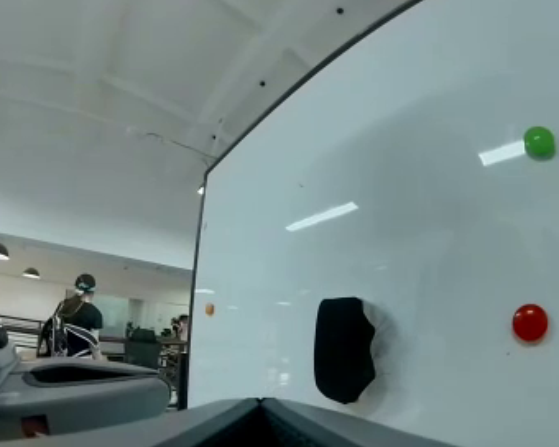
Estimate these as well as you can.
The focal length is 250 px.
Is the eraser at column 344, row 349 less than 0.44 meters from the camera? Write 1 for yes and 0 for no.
1

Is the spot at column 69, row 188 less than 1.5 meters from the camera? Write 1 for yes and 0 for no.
0

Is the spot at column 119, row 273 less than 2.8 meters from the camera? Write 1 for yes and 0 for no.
0

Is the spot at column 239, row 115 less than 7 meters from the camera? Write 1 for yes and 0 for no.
1

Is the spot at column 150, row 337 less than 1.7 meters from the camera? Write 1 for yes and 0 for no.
0

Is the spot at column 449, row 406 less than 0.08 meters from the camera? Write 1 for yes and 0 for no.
0

